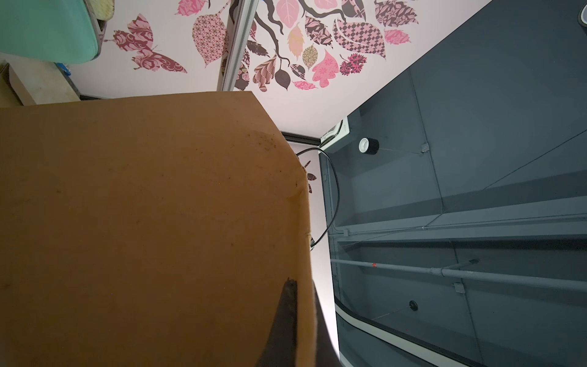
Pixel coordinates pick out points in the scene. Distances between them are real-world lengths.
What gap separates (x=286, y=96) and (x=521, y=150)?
2.32m

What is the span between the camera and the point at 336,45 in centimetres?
58.5

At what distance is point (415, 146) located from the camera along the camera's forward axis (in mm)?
2749

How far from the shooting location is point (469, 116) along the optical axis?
221.3 centimetres

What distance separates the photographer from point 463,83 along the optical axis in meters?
2.29

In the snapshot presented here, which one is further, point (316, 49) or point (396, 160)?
point (396, 160)

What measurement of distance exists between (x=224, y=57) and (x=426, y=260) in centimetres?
290.2

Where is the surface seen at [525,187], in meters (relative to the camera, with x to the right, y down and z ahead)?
(2.019, 0.091, 1.801)

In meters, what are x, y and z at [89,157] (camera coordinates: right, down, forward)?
(-0.146, -0.012, 0.145)

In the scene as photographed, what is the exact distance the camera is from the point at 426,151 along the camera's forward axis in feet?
8.53

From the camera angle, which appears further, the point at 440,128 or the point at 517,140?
the point at 440,128

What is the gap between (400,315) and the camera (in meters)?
2.76

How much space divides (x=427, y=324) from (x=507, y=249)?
49.10 inches

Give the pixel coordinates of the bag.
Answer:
(143,222)

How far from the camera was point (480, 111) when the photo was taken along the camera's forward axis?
2.13 meters

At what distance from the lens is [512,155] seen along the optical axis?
1890mm

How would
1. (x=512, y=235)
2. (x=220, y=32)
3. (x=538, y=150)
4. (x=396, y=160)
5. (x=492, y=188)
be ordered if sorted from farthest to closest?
(x=396, y=160) > (x=492, y=188) > (x=538, y=150) > (x=512, y=235) > (x=220, y=32)

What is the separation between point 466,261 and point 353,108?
7.417 ft
